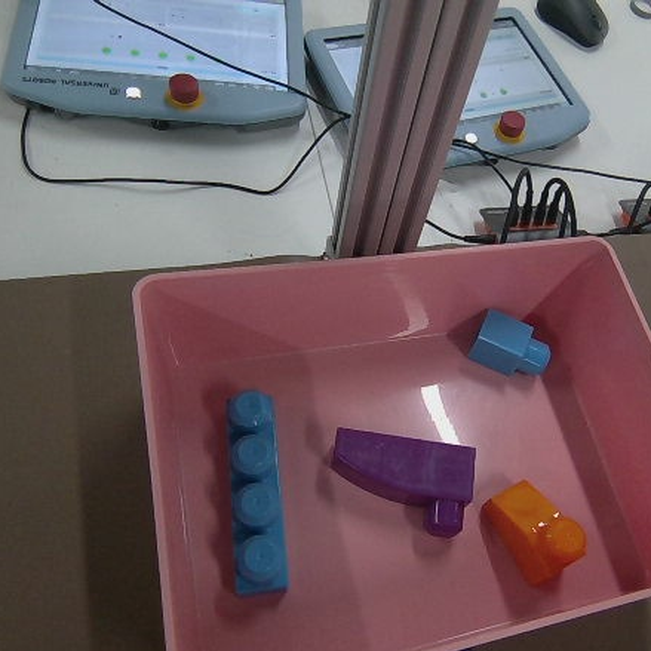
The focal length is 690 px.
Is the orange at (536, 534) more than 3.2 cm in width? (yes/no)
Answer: Yes
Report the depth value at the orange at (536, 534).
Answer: 44.6 cm
